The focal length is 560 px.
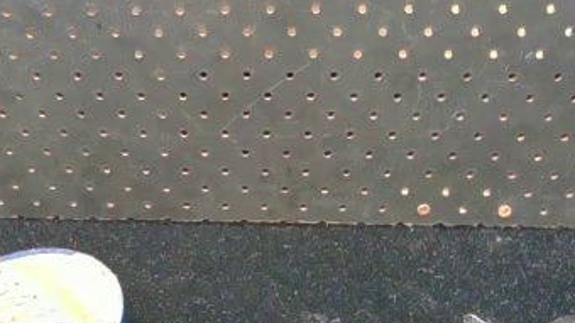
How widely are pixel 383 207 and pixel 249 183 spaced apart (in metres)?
0.088

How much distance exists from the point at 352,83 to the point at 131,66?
0.428 ft

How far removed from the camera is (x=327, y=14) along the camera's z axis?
313 mm

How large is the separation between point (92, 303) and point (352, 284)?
147mm

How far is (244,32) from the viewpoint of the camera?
0.315 meters

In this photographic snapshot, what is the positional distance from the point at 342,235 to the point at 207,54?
0.144 meters

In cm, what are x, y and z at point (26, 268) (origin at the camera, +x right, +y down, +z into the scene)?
(-13.1, 5.4, 26.1)

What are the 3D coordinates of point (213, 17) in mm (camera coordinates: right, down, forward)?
(-42, -81, 310)

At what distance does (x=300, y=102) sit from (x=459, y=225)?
0.136 metres

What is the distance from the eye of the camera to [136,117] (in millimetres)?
334

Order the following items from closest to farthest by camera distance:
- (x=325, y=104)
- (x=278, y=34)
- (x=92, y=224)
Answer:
(x=278, y=34) → (x=325, y=104) → (x=92, y=224)

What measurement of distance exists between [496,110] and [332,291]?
0.469 ft

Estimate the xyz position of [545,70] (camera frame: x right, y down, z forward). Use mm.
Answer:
(142, -52, 337)

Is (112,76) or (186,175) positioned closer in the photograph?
(112,76)

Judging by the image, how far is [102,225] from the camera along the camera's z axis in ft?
1.184

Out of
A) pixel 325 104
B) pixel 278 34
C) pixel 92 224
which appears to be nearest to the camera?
pixel 278 34

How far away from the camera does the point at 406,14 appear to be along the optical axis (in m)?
0.317

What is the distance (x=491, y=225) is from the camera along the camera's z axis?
1.258ft

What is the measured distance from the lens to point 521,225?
1.262 feet

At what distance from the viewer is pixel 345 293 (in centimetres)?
32.3

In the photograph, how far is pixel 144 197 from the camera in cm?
35.9

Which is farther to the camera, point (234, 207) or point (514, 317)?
point (234, 207)
